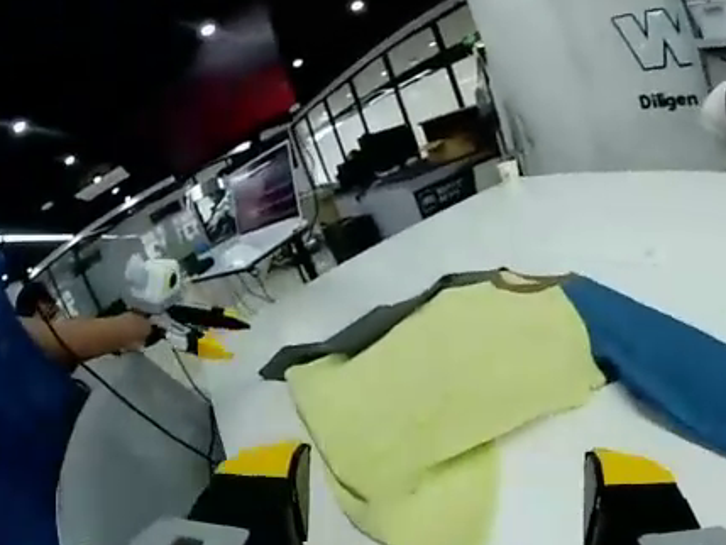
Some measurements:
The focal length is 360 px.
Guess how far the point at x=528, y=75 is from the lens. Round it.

Approximately 229 cm.

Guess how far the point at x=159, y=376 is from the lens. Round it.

Approximately 45 cm.

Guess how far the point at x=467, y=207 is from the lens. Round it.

Approximately 106 cm.

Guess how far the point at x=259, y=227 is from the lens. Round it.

Approximately 112 cm.

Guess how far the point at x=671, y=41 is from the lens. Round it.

Approximately 135 cm.

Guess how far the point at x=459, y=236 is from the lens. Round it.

Approximately 81 cm.

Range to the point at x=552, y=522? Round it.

Approximately 17 cm.

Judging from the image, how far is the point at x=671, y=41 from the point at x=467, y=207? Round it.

Approximately 225 cm.

